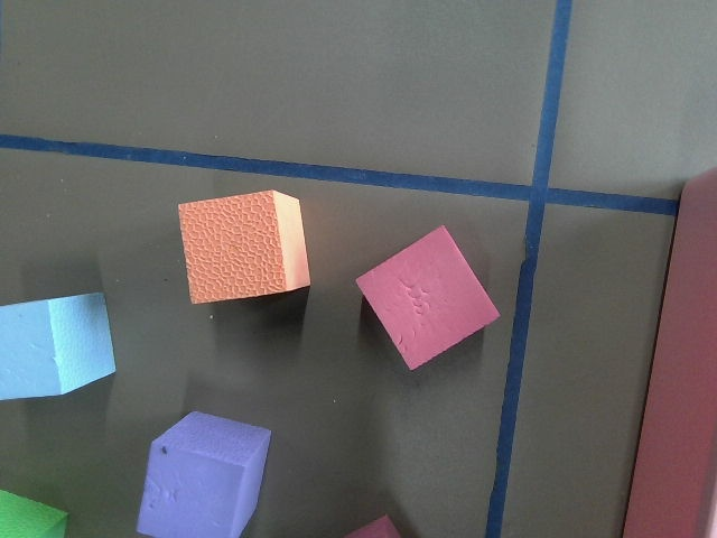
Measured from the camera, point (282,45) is 35.5 cm away.
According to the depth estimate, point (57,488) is 39.1 cm from the camera.
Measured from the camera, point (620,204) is 33.3 cm away.
